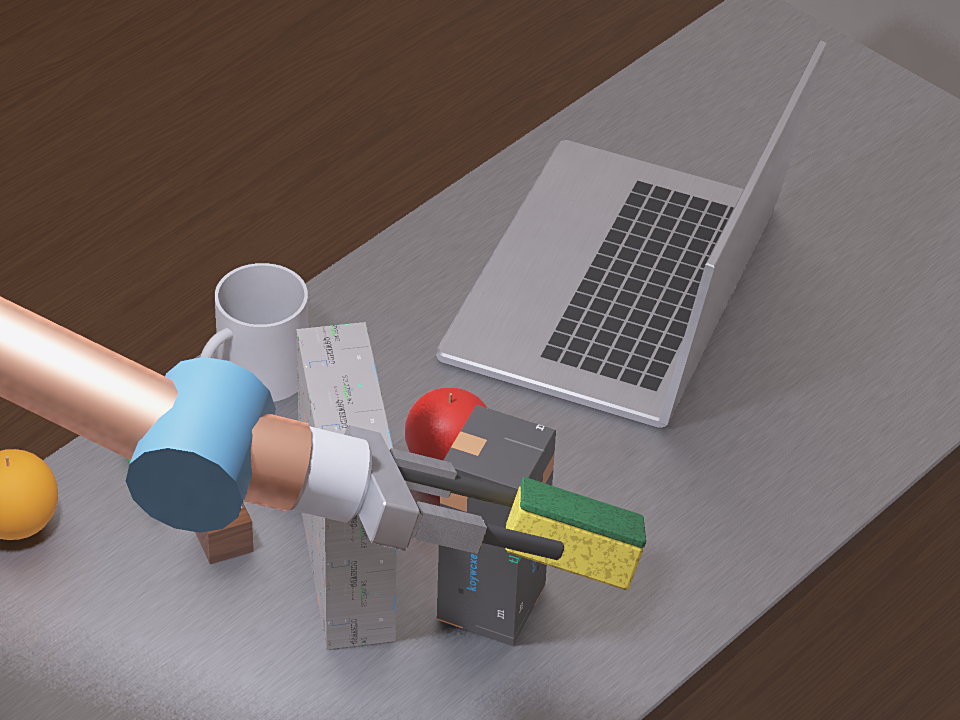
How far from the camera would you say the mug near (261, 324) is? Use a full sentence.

From where the picture was taken, the mug near (261, 324) is about 2.57 meters away.

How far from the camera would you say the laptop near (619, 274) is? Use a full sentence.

From where the picture was taken, the laptop near (619, 274) is about 2.64 meters away.

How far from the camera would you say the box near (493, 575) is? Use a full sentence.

From where the picture was taken, the box near (493, 575) is about 2.29 meters away.

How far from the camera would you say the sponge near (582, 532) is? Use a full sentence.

From where the picture was taken, the sponge near (582, 532) is about 2.03 meters away.

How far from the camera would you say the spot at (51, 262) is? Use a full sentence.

From where the picture was taken, the spot at (51, 262) is about 3.78 meters away.

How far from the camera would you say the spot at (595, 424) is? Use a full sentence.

From where the picture was taken, the spot at (595, 424) is about 2.52 meters away.

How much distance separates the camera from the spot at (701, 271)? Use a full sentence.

The range from the camera to the spot at (701, 271) is 2.65 meters.

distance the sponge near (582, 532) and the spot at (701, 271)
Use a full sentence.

The 3D distance between the sponge near (582, 532) and the spot at (701, 271) comes to 0.66 meters.

